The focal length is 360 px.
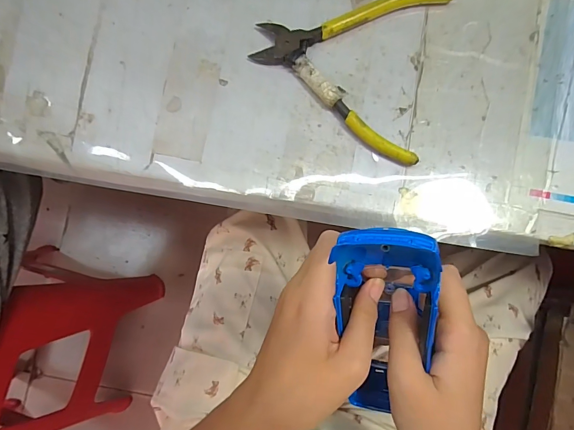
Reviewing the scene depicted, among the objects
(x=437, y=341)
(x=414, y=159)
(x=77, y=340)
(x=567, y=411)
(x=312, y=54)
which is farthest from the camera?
(x=77, y=340)

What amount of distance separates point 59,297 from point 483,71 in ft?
2.543

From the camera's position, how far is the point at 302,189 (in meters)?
0.273

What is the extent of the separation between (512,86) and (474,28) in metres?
0.053

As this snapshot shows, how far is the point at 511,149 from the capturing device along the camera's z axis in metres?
0.262

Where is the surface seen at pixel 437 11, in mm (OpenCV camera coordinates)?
(116, -154, 283)

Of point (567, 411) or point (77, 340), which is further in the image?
point (77, 340)

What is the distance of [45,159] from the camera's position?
0.291 m

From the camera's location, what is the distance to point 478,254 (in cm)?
54.6

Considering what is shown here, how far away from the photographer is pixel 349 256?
0.198 m

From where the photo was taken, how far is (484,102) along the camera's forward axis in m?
0.270

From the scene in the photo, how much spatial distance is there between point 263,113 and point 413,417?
0.747ft

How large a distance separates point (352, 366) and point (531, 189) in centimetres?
19.0

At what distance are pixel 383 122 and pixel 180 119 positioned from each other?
0.506 feet

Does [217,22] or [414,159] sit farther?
[217,22]

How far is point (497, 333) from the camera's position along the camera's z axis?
17.78 inches

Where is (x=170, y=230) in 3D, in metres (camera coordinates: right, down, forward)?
(-0.332, 0.049, 1.074)

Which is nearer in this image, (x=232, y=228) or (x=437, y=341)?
(x=437, y=341)

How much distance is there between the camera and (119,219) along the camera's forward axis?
1077 mm

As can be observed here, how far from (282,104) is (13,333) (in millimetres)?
619

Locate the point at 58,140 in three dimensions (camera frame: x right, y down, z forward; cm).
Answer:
(-17.3, -5.6, 29.5)

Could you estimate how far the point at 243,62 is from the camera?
29.1cm

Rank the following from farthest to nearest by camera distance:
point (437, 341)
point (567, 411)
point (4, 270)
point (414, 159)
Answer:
1. point (4, 270)
2. point (567, 411)
3. point (414, 159)
4. point (437, 341)
